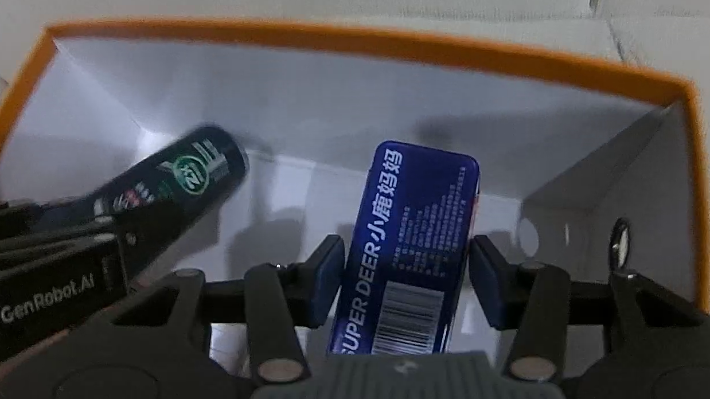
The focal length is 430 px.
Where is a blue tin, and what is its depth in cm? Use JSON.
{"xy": [416, 239], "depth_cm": 12.8}
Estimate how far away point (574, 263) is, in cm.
20.0
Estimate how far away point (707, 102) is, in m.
0.253
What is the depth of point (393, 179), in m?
0.135
